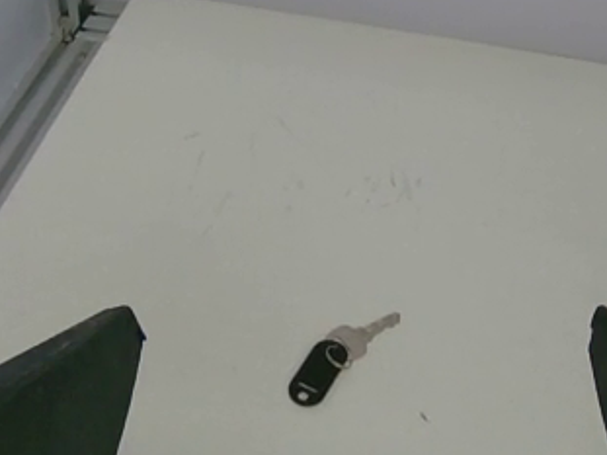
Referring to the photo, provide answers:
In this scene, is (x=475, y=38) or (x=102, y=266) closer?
(x=102, y=266)

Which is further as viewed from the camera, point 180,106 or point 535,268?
point 180,106

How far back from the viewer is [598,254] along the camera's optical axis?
0.529 metres

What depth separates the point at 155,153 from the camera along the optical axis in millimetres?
583

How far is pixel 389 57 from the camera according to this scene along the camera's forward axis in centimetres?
69.4

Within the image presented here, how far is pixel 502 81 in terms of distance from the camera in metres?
0.679

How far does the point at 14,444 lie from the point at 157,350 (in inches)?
14.14

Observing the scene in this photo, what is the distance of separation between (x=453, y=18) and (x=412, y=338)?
380mm

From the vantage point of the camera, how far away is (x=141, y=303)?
0.479m

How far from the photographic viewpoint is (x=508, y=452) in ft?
1.367

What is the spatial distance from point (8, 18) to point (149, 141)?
0.185 meters

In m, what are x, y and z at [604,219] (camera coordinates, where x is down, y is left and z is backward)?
(-0.006, -0.225, -0.555)

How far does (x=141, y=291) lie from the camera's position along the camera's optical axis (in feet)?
1.598

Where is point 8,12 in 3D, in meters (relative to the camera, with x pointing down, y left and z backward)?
(-0.179, 0.245, -0.662)

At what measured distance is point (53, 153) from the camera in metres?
0.577

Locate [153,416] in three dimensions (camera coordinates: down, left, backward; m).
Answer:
(0.103, 0.081, -0.424)

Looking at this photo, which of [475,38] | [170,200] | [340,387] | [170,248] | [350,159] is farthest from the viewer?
[475,38]

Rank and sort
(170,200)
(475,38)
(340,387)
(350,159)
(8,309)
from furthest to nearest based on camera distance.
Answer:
(475,38) > (350,159) > (170,200) > (8,309) > (340,387)

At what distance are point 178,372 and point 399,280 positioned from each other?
0.505 feet

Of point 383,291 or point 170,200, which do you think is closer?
point 383,291

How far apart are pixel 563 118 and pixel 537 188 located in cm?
10.4

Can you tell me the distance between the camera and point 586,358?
0.462 metres

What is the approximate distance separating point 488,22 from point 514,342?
14.70 inches
